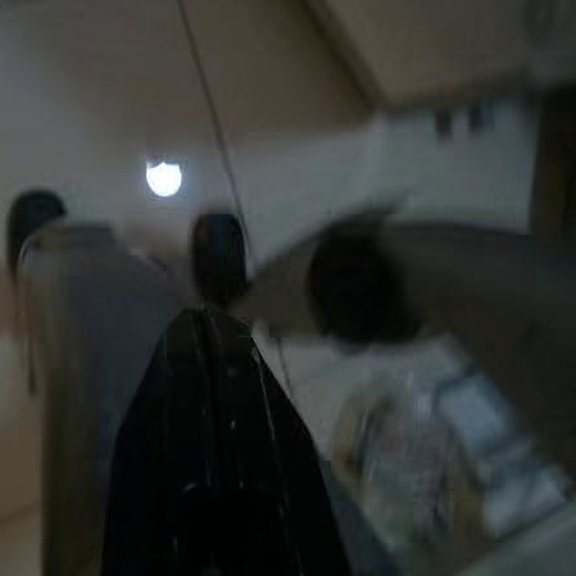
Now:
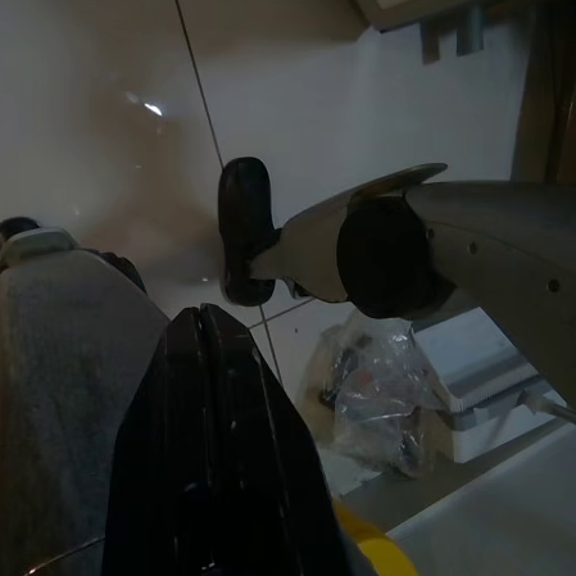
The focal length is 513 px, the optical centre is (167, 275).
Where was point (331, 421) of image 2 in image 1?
[358, 489]
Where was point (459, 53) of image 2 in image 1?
[471, 133]
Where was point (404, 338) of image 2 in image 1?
[428, 402]
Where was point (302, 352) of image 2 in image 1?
[328, 418]
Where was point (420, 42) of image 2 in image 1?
[433, 125]
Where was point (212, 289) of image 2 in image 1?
hidden
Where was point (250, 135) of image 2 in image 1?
[277, 211]
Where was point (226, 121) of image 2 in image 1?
[254, 199]
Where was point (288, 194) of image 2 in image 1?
hidden
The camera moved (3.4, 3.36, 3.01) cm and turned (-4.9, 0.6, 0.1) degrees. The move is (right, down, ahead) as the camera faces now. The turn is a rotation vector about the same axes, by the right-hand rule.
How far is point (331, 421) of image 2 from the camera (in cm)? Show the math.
In image 1: (358, 489)
Lens distortion: small
Corrected for the turn = (358, 489) rotated by (4.9, -0.6, -0.1) degrees = (346, 438)
Shift in y = 438 - 421 = 17 px
Pixels from centre = 438 - 275 = 163 px
Depth = (focal length * move down - pixels from centre * move ahead) / shift = (513 * 3.36 - 163 * 3.01) / 17 = (1723.68 - 490.63) / 17 = 1233.05 / 17 = 72.5 cm
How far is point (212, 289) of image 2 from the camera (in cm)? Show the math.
In image 1: hidden, so can't triangulate
Estimated depth: about 68.0 cm
